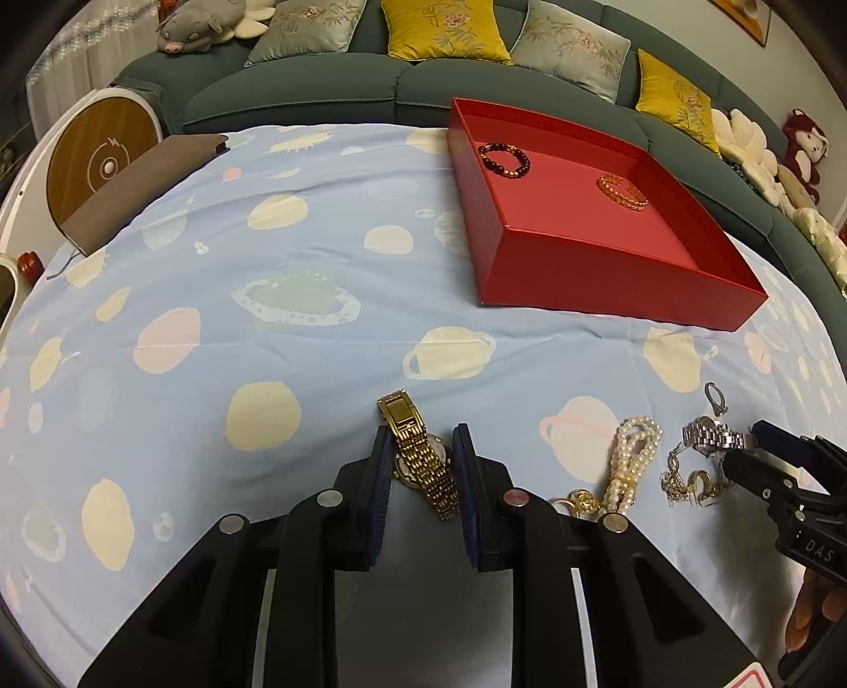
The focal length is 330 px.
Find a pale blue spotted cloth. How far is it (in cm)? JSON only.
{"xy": [204, 369], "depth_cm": 13.1}
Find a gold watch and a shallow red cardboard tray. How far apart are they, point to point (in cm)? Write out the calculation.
Gold watch: at (427, 471), depth ~ 11.4 cm
Shallow red cardboard tray: at (551, 242), depth ~ 12.6 cm
Gap in the image plane ~ 10.4 cm
Depth gap = 12.6 - 11.4 = 1.2 cm
Total distance = sqrt(gap in the image plane**2 + depth gap**2) = sqrt(10.4**2 + 1.2**2) = 10.5 cm
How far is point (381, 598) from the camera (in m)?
0.092
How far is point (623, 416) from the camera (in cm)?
13.8
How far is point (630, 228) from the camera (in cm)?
23.5
